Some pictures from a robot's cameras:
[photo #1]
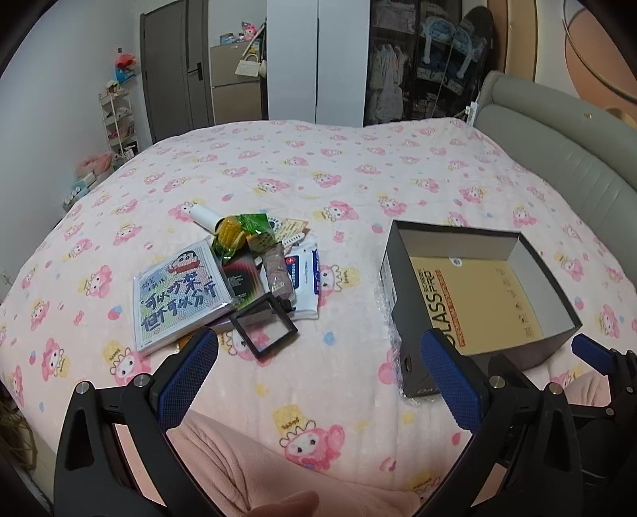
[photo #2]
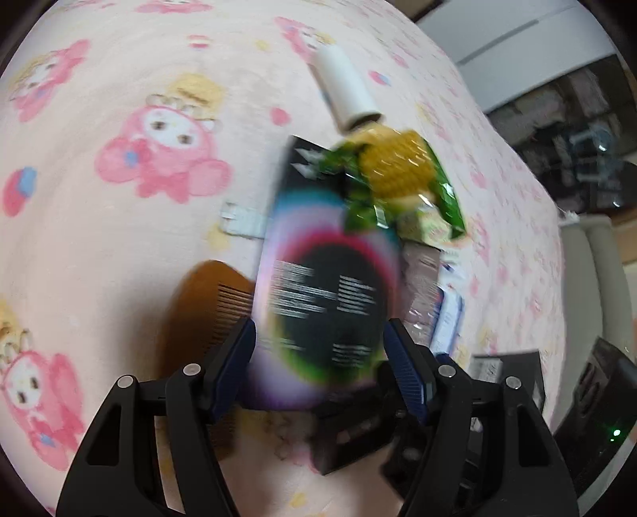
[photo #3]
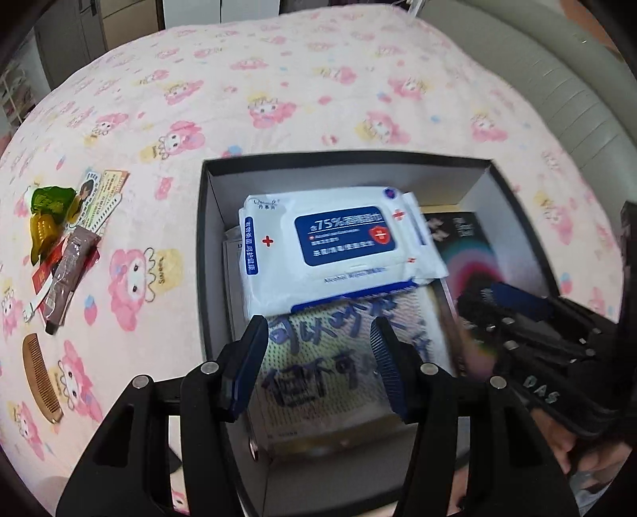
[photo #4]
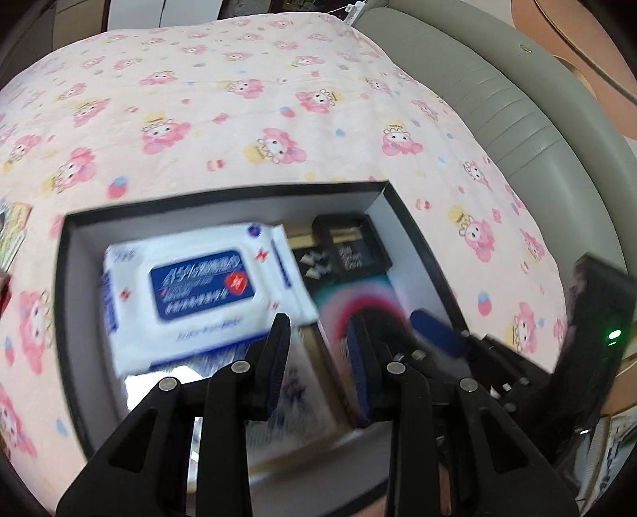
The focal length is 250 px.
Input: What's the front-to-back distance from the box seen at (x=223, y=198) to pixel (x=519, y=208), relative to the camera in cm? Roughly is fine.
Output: 25 centimetres
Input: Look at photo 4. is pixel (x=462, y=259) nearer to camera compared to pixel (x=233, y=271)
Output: no
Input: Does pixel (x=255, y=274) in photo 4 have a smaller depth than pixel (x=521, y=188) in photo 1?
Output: yes
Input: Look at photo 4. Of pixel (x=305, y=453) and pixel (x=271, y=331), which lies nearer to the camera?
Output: pixel (x=271, y=331)
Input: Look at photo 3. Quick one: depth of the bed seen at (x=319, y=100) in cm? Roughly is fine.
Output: 35 centimetres
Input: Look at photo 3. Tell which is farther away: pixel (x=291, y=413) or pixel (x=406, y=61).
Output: pixel (x=406, y=61)
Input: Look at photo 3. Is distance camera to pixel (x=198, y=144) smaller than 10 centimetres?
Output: no
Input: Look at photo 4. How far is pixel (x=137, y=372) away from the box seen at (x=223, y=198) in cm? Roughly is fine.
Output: 14 centimetres
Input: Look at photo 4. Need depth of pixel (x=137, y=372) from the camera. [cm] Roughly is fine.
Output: 12 centimetres
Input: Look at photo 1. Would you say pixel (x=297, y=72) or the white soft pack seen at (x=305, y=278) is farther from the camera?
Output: pixel (x=297, y=72)
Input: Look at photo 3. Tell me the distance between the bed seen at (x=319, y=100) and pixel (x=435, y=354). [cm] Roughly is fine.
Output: 40 centimetres
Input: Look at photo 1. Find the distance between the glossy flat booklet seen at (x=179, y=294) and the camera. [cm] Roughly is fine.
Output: 32 centimetres
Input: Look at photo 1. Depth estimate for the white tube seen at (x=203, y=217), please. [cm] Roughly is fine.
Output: 48 centimetres
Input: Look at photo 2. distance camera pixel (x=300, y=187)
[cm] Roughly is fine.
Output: 15 centimetres
